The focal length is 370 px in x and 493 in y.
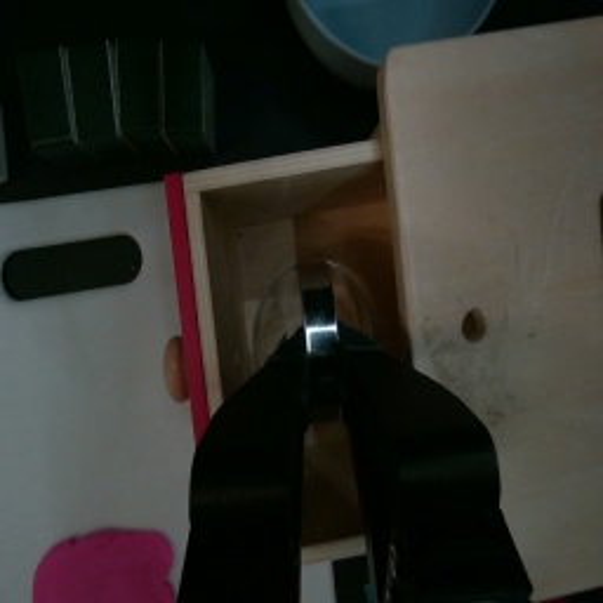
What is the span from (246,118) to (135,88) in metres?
0.06

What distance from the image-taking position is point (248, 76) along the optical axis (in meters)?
0.22

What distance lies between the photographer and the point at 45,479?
21.3cm

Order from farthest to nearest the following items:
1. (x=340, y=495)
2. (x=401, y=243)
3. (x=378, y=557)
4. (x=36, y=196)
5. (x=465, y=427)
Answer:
(x=36, y=196) → (x=340, y=495) → (x=401, y=243) → (x=378, y=557) → (x=465, y=427)

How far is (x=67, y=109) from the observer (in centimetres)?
17.8

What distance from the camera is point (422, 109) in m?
0.12

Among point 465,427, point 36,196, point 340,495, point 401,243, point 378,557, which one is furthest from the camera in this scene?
point 36,196

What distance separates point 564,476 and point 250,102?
203mm

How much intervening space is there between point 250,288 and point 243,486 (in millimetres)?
146

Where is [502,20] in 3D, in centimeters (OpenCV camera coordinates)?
(12.8, -13.3, 22.9)

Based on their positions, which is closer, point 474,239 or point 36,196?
point 474,239

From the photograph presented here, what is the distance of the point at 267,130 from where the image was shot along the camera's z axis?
0.22 metres

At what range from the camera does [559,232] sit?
0.407 ft

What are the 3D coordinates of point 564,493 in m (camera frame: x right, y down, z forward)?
(0.091, 0.049, 0.125)

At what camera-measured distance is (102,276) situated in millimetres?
214

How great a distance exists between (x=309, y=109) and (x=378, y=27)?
0.182 ft

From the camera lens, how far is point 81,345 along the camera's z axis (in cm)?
21.4

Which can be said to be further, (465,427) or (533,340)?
(533,340)

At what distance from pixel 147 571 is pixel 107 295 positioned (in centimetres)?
12.4

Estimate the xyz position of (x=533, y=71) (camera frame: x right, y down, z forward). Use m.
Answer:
(0.079, -0.059, 0.124)

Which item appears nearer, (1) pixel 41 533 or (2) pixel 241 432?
(2) pixel 241 432

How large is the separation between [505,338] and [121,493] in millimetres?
211

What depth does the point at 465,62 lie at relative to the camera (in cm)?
12.3
